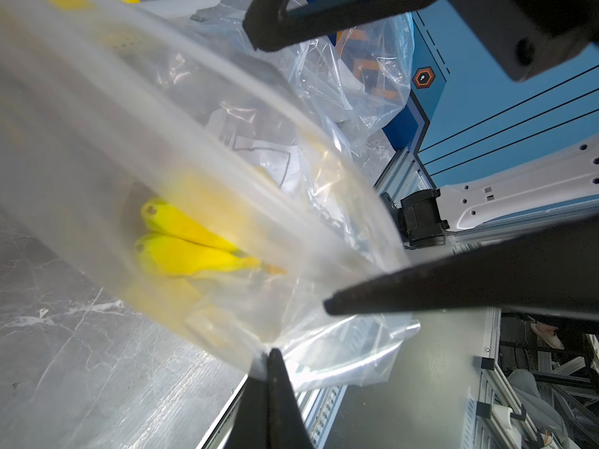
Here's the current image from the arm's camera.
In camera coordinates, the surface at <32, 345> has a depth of 190mm.
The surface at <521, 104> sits 576mm from the camera.
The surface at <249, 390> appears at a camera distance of 73mm.
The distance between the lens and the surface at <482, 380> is 687mm.
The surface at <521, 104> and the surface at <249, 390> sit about 740mm from each other.
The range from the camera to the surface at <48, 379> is 192mm.
